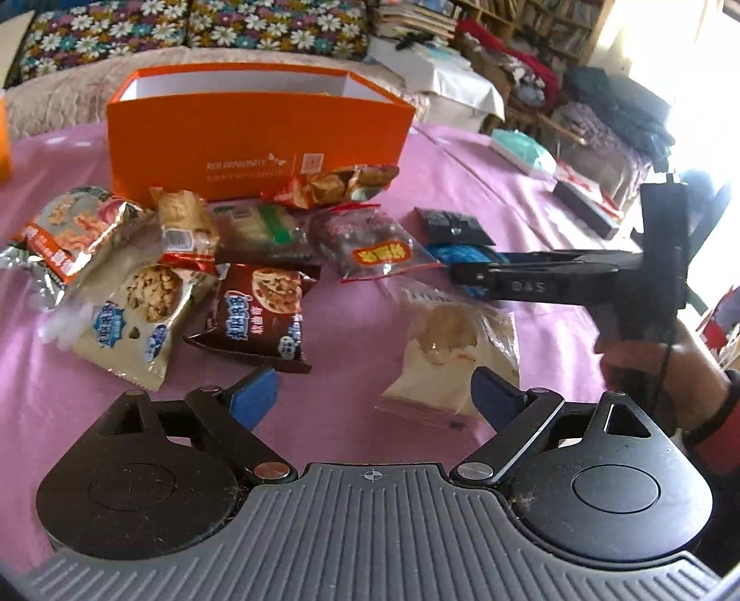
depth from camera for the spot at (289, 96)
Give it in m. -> Estimated at 0.245 metres.
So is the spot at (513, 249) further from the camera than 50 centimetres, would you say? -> no
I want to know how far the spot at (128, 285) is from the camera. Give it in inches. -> 6.8 inches or so.
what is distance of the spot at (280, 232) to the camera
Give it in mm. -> It's roughly 247 millimetres from the lens.
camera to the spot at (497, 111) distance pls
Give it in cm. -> The spot at (497, 111) sits about 116.9 centimetres away.
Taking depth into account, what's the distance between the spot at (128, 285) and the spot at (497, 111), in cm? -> Around 136.9 centimetres, point to point.
